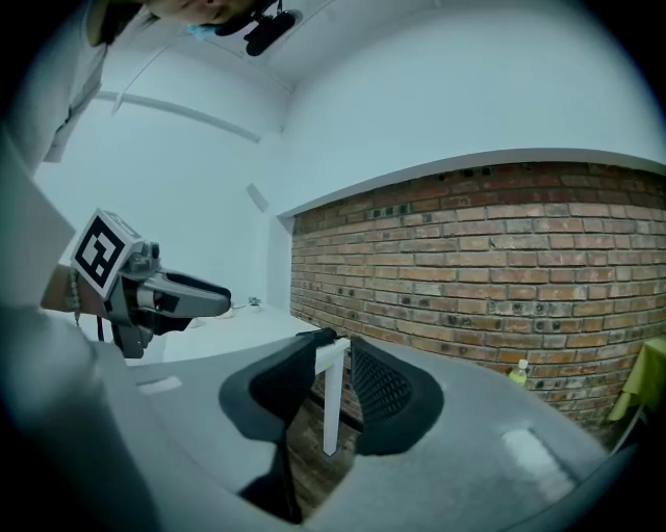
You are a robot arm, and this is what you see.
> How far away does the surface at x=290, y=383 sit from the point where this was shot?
approximately 0.07 m
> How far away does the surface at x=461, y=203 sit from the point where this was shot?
approximately 0.49 m
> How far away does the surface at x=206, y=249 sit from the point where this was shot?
approximately 0.85 m
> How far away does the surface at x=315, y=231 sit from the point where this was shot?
approximately 1.03 m
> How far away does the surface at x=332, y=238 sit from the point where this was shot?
approximately 0.93 m
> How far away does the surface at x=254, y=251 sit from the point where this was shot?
approximately 1.08 m
